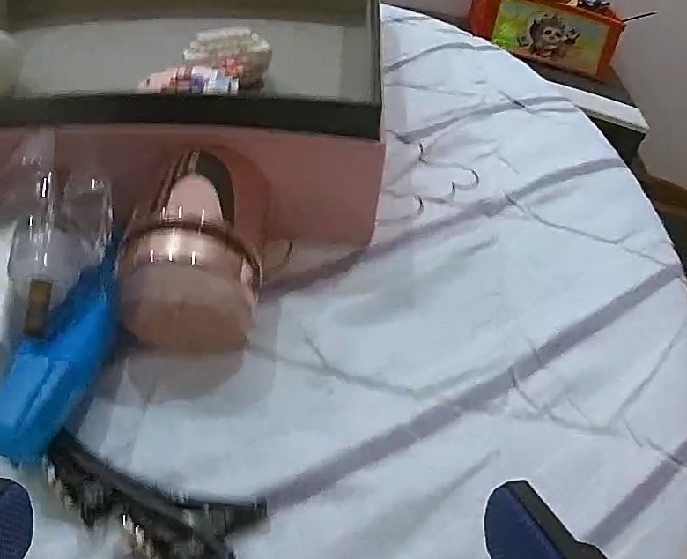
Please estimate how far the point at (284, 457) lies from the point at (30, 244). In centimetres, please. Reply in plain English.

They're about 10 centimetres apart.

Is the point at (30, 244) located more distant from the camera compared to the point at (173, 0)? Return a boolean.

false

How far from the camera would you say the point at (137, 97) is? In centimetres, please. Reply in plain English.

16 centimetres from the camera.

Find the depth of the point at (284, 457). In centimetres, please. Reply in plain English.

Estimated at 14 centimetres.

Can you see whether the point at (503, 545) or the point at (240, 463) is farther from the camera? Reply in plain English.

The point at (240, 463), by depth.

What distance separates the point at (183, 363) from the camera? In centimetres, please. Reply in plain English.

The camera is 16 centimetres from the point at (183, 363).

